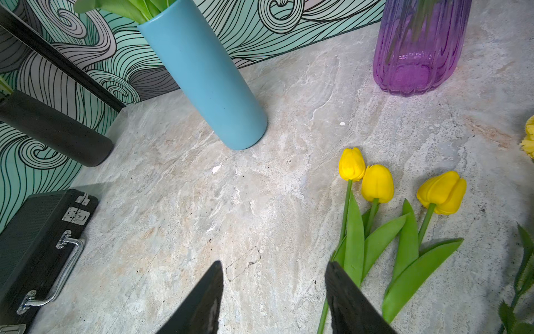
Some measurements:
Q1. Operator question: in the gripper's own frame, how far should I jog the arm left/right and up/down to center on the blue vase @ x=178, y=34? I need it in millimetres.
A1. Aligning the claw with the blue vase @ x=178, y=34 in gripper coordinates takes 112 millimetres left and 119 millimetres up.

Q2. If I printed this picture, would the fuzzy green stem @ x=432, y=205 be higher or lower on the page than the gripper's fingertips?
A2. In the picture, the fuzzy green stem @ x=432, y=205 appears higher than the gripper's fingertips.

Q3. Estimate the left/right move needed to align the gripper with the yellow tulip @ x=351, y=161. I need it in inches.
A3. 4.1 inches right or so.

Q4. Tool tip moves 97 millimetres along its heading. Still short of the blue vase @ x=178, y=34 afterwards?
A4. yes

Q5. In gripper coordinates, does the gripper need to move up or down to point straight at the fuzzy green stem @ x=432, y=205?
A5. Move the gripper down.

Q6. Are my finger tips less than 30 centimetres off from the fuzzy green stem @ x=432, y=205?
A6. yes

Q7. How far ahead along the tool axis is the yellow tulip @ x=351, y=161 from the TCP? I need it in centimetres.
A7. Approx. 16.3 centimetres.

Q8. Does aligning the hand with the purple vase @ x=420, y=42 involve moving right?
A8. yes

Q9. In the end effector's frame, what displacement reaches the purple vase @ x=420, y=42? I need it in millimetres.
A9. Move the gripper 185 millimetres right, 112 millimetres up and 215 millimetres forward.

